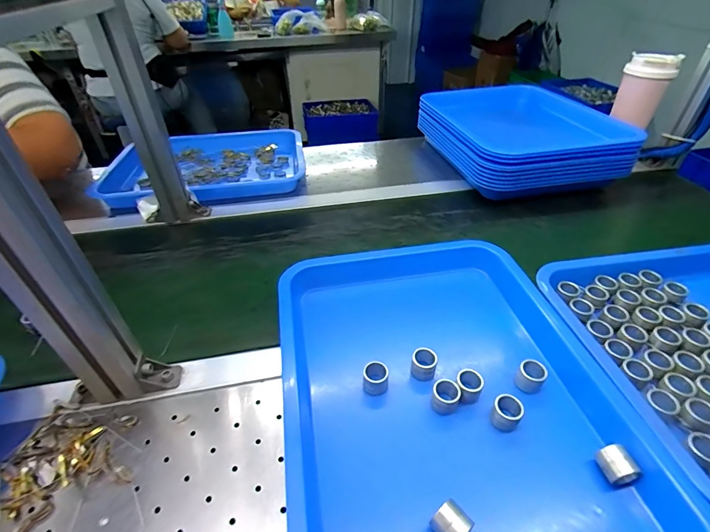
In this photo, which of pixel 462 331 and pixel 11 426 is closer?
pixel 11 426

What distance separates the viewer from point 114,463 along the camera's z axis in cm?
32.6

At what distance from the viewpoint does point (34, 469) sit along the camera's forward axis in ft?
1.053

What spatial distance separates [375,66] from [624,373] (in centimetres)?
255.7

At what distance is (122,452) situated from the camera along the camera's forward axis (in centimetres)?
33.4

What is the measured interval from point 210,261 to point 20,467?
290 mm

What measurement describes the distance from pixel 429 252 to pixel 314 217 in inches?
8.78

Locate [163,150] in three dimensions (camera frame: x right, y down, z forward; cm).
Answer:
(-28.9, -17.5, 56.5)

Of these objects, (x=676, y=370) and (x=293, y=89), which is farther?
(x=293, y=89)

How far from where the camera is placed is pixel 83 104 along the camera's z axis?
6.038ft

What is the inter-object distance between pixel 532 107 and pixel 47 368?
0.997m

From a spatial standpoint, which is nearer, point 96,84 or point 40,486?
point 40,486

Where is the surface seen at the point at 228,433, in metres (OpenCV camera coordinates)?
(-0.117, 0.155, 0.346)

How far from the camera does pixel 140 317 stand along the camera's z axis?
0.487 metres

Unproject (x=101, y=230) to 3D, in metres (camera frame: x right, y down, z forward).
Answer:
(-0.421, -0.059, 0.621)

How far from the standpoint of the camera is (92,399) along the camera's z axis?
370mm

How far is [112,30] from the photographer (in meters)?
0.462

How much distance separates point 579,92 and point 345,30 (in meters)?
1.349

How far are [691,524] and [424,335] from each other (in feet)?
0.959

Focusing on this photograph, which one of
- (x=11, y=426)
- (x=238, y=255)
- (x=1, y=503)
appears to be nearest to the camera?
(x=1, y=503)

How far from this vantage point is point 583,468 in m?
0.321

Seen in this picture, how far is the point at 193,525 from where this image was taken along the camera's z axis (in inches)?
11.52

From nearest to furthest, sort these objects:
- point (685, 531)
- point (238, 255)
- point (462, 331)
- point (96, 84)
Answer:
point (685, 531) → point (462, 331) → point (238, 255) → point (96, 84)
